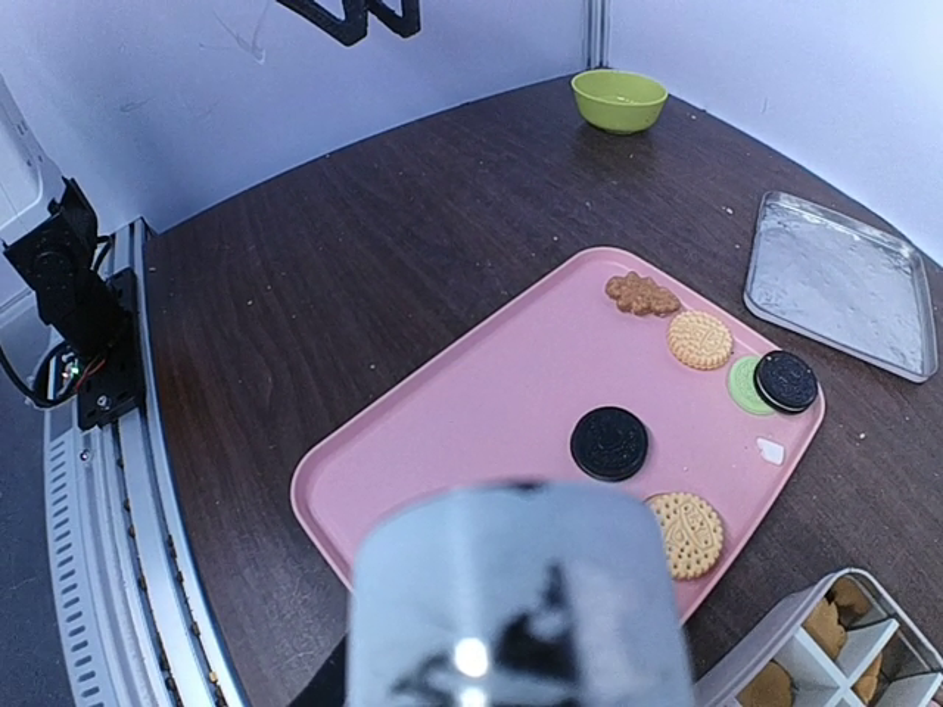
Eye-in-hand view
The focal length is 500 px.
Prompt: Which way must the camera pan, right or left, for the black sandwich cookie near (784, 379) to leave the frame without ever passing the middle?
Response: left

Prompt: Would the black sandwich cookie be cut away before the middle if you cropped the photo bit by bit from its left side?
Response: no

